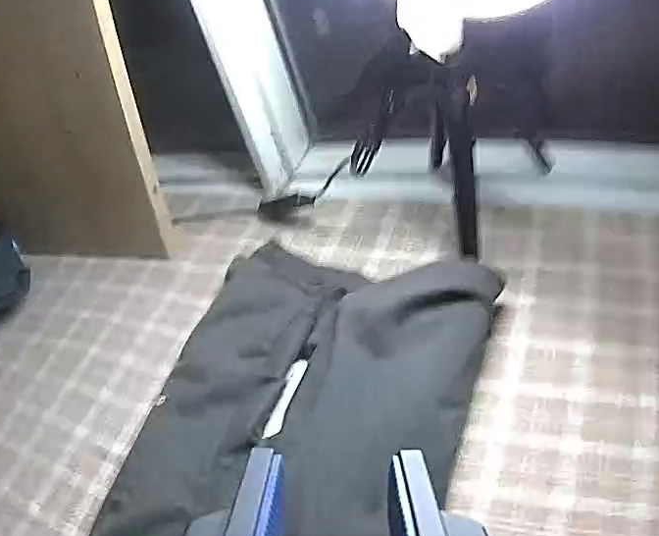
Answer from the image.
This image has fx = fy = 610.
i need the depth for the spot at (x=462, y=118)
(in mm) about 462 mm
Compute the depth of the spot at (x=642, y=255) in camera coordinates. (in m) about 0.480 m
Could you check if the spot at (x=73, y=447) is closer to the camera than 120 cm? yes
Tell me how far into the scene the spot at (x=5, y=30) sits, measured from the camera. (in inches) about 21.9 in
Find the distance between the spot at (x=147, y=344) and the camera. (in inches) about 21.5 in
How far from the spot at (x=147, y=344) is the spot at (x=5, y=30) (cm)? about 38.0 cm
